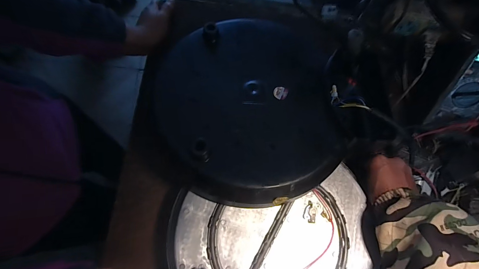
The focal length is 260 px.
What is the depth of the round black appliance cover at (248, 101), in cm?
40.5
